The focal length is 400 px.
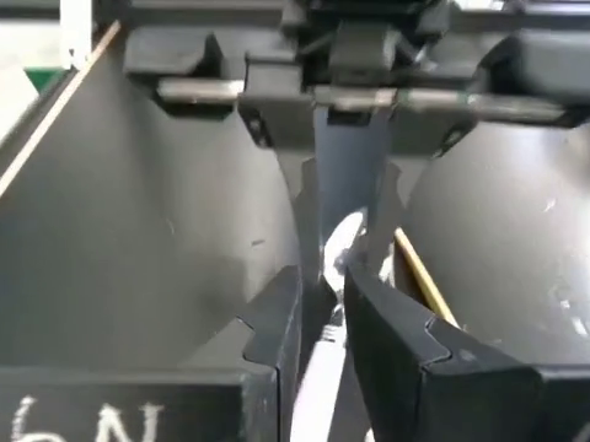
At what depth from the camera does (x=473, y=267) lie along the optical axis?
228mm

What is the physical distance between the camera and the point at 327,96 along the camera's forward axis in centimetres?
16.7

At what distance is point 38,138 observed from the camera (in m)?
0.303

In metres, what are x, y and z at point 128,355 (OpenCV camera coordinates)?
(-0.078, 0.063, 0.186)

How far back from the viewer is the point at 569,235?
248 millimetres

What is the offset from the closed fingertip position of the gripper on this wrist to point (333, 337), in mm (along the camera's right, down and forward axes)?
(8, 36, 78)

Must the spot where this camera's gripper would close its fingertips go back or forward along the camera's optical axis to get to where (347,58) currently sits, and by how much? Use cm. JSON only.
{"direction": "forward", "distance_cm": 4.1}

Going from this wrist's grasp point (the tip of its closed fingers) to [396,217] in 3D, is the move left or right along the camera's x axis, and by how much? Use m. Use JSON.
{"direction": "right", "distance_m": 0.031}

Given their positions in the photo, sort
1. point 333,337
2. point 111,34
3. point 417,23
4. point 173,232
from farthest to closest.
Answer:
point 111,34, point 173,232, point 333,337, point 417,23

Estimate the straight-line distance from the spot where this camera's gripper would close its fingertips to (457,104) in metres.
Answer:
0.090

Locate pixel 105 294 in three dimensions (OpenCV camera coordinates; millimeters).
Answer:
(-100, 38, 209)

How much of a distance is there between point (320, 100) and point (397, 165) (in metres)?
0.043

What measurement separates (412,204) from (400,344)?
0.204 meters

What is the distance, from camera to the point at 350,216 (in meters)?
0.238

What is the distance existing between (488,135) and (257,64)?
9.32 inches

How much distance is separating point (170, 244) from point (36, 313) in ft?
0.244

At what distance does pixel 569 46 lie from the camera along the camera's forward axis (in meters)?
0.145

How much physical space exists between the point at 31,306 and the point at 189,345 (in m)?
0.087

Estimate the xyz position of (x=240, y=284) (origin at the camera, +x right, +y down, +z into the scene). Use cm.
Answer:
(-2.9, 3.4, 21.5)

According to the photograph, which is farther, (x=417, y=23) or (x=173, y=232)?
(x=173, y=232)

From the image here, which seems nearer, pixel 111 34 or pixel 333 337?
pixel 333 337

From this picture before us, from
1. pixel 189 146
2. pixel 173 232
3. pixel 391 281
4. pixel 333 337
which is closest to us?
pixel 333 337

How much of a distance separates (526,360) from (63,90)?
40.2 centimetres

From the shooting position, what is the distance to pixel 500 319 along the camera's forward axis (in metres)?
0.204

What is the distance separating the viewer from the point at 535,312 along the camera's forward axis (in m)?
0.208

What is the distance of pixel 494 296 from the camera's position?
0.214 metres

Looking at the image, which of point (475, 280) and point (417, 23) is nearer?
point (417, 23)
